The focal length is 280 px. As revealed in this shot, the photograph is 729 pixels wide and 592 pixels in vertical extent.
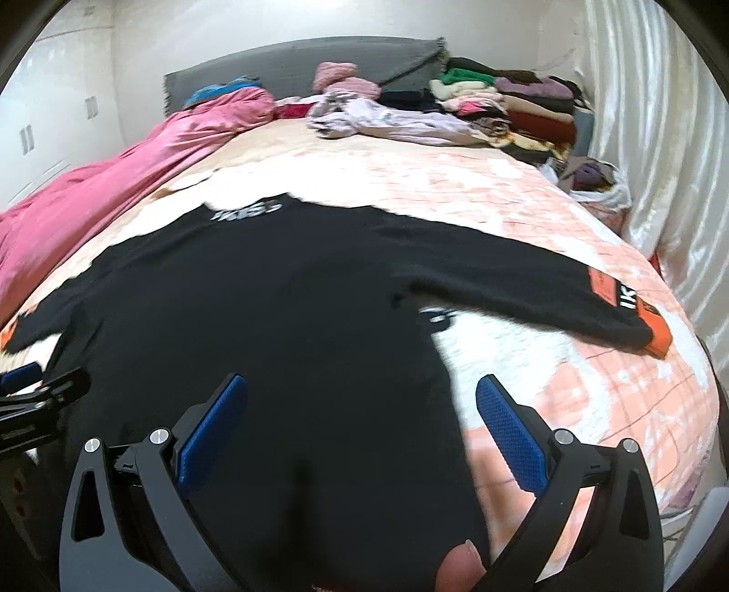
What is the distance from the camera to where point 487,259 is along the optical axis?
10.34 inches

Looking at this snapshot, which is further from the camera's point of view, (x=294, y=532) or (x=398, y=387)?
(x=398, y=387)

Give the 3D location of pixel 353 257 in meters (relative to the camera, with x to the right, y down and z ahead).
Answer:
(-0.009, -0.041, 0.270)

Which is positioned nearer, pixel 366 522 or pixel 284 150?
pixel 366 522

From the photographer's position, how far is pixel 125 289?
244mm

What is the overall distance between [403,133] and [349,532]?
903 mm

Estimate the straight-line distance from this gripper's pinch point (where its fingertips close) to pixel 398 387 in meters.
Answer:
0.047

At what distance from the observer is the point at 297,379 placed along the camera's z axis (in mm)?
176

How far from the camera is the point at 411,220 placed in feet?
1.065

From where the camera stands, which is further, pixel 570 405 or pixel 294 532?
pixel 570 405

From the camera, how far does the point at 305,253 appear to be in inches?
10.85

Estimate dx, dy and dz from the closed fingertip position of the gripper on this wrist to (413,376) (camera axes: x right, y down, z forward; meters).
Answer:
(0.031, 0.013, 0.041)

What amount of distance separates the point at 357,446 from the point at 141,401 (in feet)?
0.549

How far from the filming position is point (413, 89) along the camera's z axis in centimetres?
151.7

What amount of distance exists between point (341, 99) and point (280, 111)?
2.391 feet

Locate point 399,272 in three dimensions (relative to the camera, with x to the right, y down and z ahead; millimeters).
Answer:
(33, -24, 245)

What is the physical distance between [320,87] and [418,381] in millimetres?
1880

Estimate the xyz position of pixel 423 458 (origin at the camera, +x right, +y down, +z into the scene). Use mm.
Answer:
(34, 89, 134)

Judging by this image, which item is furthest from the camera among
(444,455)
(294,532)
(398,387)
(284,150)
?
(284,150)

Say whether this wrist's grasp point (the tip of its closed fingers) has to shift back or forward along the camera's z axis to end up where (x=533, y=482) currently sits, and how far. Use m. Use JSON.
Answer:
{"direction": "back", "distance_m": 0.074}

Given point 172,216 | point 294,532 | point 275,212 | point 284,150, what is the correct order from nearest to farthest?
point 294,532 → point 275,212 → point 172,216 → point 284,150

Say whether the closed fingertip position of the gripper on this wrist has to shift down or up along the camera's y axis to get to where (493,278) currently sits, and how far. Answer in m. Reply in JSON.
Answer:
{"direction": "up", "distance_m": 0.056}

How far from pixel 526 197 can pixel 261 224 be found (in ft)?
1.474

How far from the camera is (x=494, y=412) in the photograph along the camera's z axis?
91 millimetres

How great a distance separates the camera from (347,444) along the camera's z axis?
143 millimetres

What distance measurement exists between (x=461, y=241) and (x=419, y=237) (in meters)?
0.048

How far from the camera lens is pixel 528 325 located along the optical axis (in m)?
0.203
